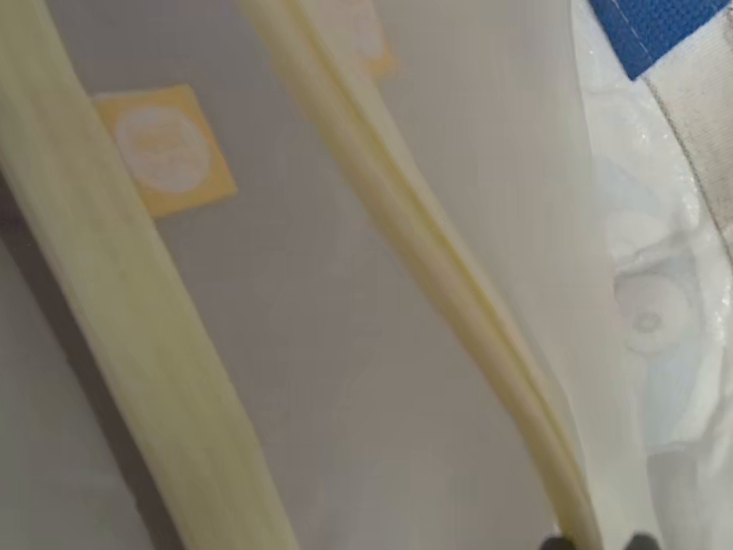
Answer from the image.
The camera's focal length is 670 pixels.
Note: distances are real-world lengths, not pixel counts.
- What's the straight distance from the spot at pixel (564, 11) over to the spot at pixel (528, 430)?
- Approximately 5.6 inches.
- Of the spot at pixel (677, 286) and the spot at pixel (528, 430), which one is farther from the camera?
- The spot at pixel (677, 286).
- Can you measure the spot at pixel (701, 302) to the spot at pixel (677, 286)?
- Approximately 0.3 inches.
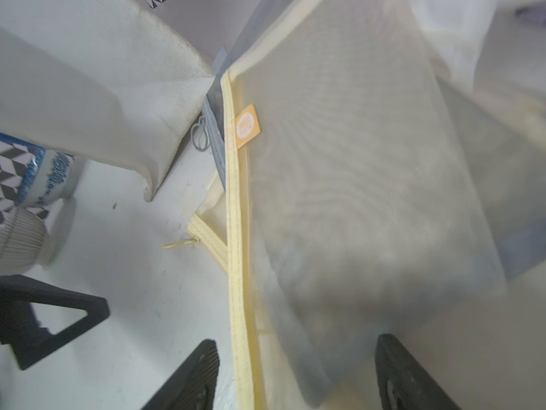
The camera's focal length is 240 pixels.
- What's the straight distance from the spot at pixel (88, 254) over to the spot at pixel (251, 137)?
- Approximately 11.9 inches.
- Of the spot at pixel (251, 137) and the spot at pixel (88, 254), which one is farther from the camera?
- The spot at pixel (88, 254).
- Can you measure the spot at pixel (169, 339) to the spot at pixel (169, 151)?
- Approximately 6.5 inches.
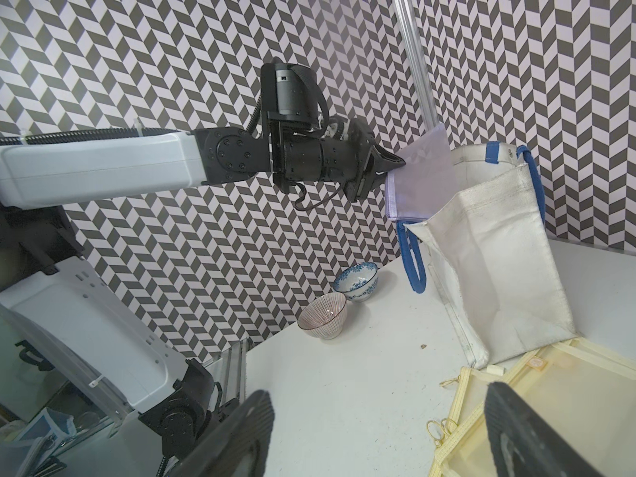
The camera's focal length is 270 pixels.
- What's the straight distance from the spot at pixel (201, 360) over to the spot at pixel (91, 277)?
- Approximately 15.9 inches.
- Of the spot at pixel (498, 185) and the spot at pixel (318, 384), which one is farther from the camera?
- The spot at pixel (318, 384).
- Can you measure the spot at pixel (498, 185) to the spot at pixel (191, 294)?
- Approximately 26.1 inches.
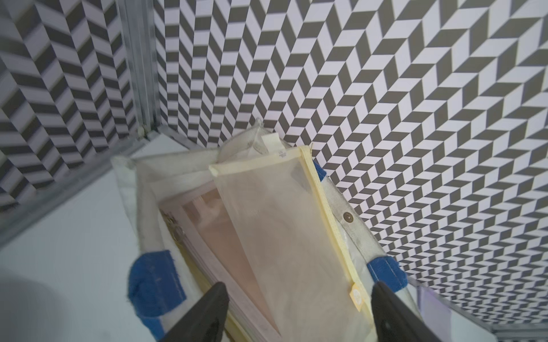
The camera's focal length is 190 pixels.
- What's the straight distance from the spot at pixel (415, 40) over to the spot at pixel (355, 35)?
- Approximately 2.8 inches.
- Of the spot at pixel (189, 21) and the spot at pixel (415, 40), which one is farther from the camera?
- The spot at pixel (189, 21).
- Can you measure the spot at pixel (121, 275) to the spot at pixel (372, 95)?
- Approximately 18.1 inches.
